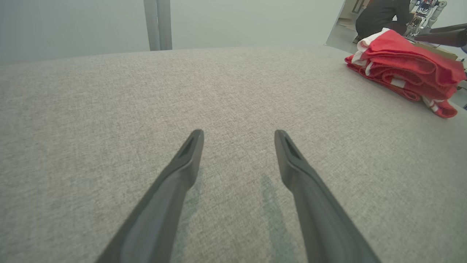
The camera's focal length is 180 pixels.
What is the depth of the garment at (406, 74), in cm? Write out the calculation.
Physical span ≈ 7.3 cm
Edge pixels: (397, 92), (421, 47)
Span in the image = sqrt((421 - 397)^2 + (92 - 47)^2) = 51 px
Distance = focal length * physical span / span in the image = 180 * 7.3 / 51 = 25.8 cm
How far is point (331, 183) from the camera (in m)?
0.131
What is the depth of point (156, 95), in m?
0.172
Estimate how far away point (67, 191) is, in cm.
9.3
